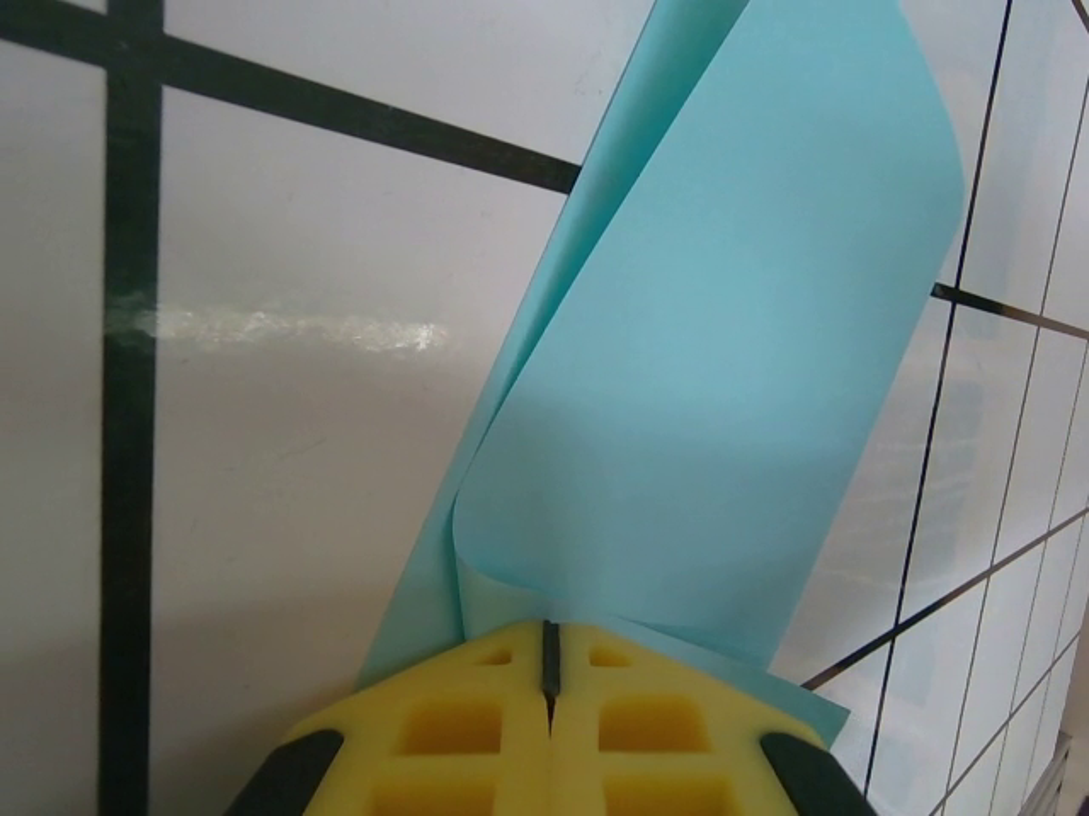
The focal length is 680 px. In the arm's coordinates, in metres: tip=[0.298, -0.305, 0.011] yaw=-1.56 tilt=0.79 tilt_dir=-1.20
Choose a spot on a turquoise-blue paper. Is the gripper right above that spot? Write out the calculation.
Turquoise-blue paper: at (693, 373)
Where the gripper would land: (536, 648)
Error right in the picture: about 0.033 m
Error up in the picture: about 0.036 m
Picture right, in the arm's axes = (cos(yaw), sin(yaw)) = (cos(-1.56), sin(-1.56)) = (0.011, -1.000)
Picture up, in the arm's axes = (-sin(yaw), cos(yaw)) = (1.000, 0.011)
Move = error right * picture right + error up * picture up = 0.033 * (0.011, -1.000) + 0.036 * (1.000, 0.011) = (0.036, -0.033) m
Goal = tip + move = (0.298, -0.305) + (0.036, -0.033) = (0.334, -0.338) m
Distance to move = sqrt(0.036^2 + (-0.033)^2) = 0.049 m
Lined up (within 0.02 m)? 0.049 >= 0.02, so no
